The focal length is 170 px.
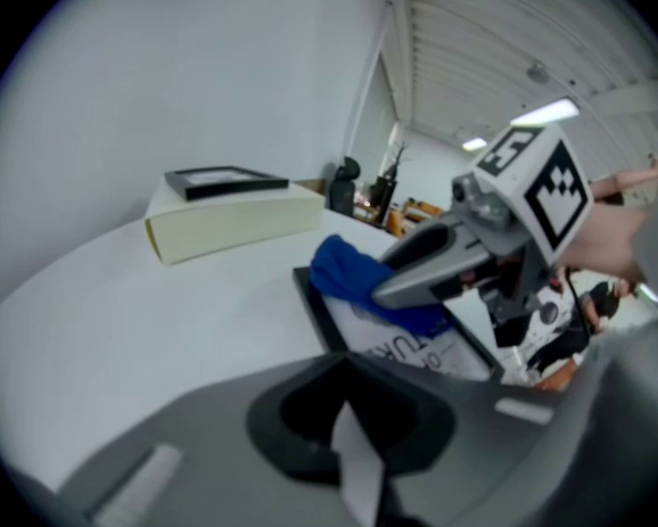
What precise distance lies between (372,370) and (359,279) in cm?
8.4

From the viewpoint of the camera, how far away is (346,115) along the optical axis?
3.330 feet

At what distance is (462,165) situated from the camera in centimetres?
310.2

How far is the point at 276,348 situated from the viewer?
0.12 metres

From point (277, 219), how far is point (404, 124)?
4.97 meters

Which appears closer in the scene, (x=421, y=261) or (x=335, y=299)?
(x=421, y=261)

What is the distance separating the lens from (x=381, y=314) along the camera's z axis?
0.15 meters

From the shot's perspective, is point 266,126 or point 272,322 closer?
point 272,322

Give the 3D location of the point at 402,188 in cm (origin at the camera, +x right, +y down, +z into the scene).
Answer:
(179.3, -188.1, 384.3)

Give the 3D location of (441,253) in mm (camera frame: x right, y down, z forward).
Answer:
(85, -8, 115)

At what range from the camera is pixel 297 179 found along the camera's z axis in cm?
88.4

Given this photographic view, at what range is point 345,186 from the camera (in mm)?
1225

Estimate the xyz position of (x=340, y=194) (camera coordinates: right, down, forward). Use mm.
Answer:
(82, -506, 1197)

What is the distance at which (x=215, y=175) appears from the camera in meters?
0.25

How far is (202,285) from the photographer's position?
0.15m

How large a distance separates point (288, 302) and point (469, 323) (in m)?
0.22

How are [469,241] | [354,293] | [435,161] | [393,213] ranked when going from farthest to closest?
1. [435,161]
2. [393,213]
3. [354,293]
4. [469,241]

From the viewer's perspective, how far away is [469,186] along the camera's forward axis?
104mm

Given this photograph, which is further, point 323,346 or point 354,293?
point 354,293

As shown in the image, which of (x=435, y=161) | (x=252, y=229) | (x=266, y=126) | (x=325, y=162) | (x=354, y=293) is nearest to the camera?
(x=354, y=293)

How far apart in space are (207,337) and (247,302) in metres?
0.05

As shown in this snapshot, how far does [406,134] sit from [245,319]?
5.00m

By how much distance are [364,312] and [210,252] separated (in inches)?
7.61
